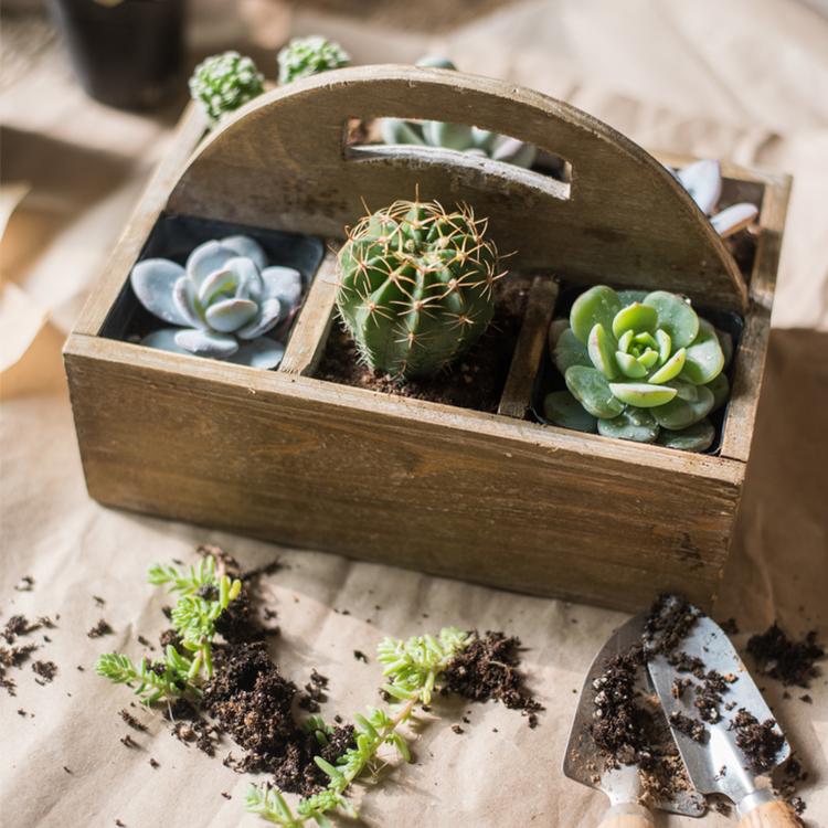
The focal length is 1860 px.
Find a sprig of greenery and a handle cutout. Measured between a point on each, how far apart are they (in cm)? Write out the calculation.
Sprig of greenery: pixel (188, 628), depth ≈ 70.3 cm
Handle cutout: pixel (464, 160), depth ≈ 70.8 cm
Difference across the image ≈ 20.6 cm
Depth difference = 70.8 - 70.3 = 0.5 cm
Total distance = √(difference across the image² + depth difference²) = √(20.6² + 0.5²) = 20.6 cm
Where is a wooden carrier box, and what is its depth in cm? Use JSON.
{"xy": [407, 442], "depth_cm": 69.3}
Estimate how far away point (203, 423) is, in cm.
71.1
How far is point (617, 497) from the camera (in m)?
0.691
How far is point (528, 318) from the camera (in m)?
0.720
